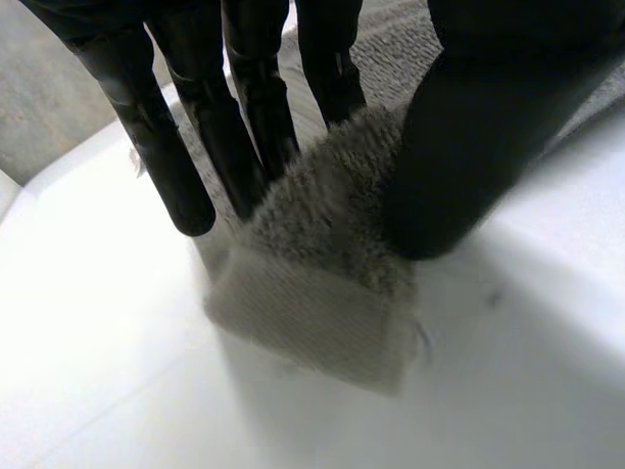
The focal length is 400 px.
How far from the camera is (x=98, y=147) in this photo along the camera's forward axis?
1.721 ft

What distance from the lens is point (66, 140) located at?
0.579m

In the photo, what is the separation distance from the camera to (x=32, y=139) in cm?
56.3

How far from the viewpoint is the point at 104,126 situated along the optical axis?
58.7 cm

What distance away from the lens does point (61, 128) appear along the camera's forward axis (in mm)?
570

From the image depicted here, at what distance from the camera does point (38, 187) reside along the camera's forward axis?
515 mm

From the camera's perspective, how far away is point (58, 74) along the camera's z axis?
539mm
